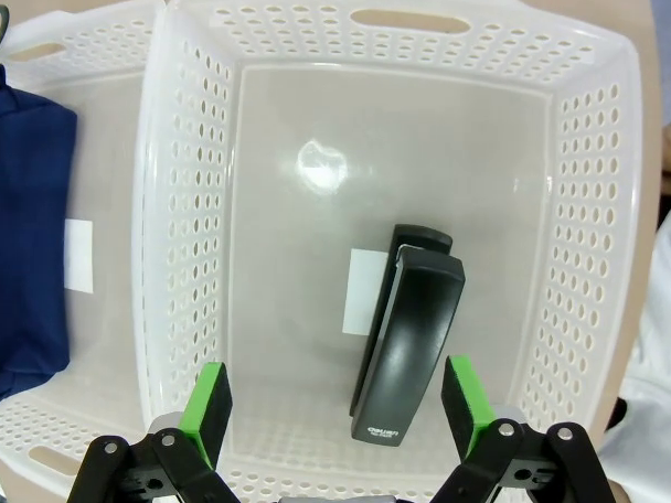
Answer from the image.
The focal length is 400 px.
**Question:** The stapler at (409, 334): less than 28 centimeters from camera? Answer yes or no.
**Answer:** Yes

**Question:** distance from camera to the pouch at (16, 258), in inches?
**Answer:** 8.1 inches

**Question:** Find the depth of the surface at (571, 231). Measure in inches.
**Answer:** 7.2 inches

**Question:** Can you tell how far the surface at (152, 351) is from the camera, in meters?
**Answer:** 0.166 meters

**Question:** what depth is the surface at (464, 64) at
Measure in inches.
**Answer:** 7.5 inches

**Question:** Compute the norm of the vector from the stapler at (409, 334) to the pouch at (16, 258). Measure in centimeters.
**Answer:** 25.1 centimeters

